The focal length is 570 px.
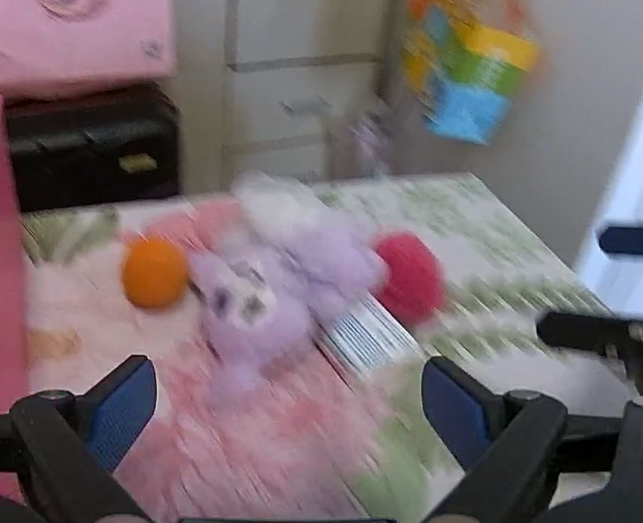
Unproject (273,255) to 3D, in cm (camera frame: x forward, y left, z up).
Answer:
(31.4, 2.6, 0.3)

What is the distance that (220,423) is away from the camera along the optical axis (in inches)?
10.87

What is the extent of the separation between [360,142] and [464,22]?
1.490 feet

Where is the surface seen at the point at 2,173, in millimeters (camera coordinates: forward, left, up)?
(278, 177, 48)

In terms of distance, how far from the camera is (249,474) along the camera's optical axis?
25.5 cm

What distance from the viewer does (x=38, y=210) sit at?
77.7cm

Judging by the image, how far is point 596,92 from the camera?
68.5 centimetres

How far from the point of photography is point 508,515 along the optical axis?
6.5 centimetres

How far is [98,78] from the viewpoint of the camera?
2.536 feet

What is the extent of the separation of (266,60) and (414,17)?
31.3 cm

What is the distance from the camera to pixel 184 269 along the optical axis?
32.7cm

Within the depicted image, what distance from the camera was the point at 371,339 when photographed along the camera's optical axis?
0.307 meters

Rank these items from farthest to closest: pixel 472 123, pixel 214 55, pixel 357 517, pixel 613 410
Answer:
pixel 214 55
pixel 472 123
pixel 613 410
pixel 357 517

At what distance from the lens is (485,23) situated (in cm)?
74.3

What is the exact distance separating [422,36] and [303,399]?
0.755 meters

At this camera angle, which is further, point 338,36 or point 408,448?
point 338,36

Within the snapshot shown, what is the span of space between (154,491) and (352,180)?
3.413ft

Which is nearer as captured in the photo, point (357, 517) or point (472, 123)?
point (357, 517)

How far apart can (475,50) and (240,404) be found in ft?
2.096

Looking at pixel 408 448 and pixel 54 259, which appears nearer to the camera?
pixel 408 448

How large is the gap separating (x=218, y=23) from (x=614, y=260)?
79.6 centimetres

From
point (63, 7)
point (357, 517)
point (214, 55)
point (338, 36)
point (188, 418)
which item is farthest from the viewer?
point (338, 36)

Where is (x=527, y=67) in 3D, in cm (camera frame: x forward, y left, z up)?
(75.8, -30.5, 27.9)
